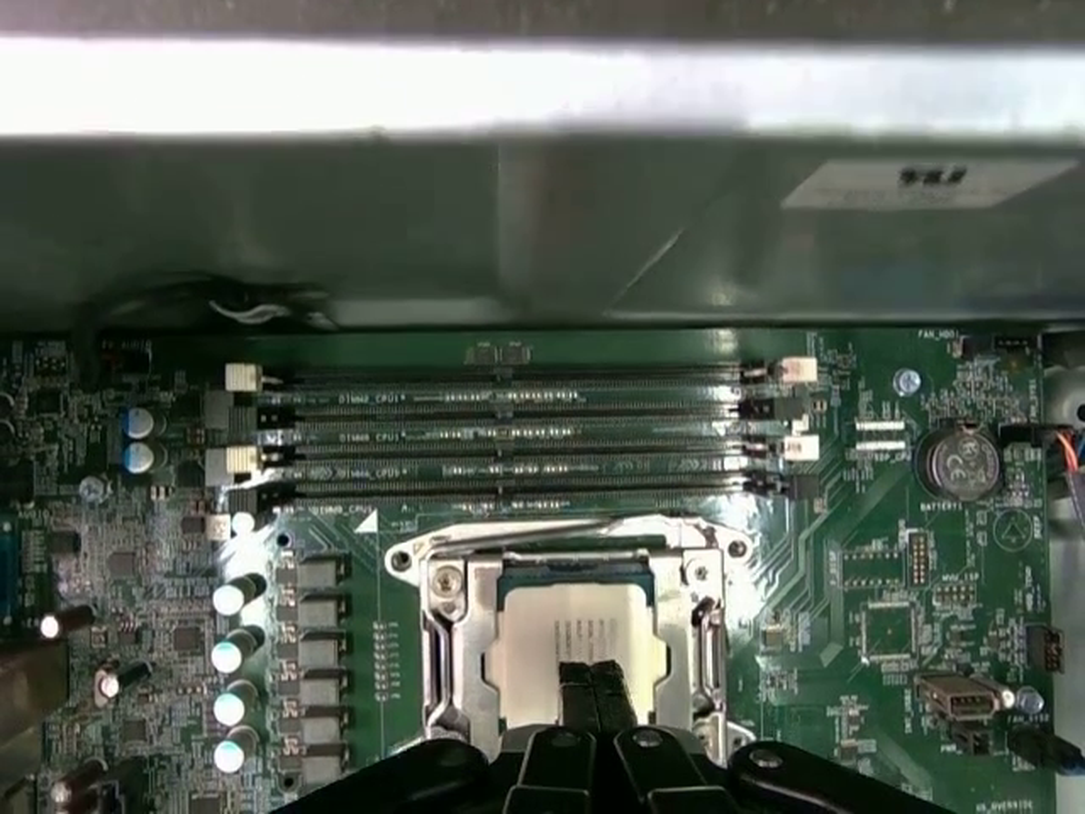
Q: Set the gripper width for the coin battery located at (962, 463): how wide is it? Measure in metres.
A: 0.024 metres.
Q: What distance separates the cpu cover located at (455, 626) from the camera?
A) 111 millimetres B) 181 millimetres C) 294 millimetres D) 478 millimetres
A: B)
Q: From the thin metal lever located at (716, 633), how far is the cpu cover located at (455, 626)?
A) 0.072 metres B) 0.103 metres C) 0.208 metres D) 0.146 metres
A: A)
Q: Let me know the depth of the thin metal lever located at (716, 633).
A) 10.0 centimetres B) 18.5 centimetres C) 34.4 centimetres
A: B)
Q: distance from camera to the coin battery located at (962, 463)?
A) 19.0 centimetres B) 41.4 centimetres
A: A)
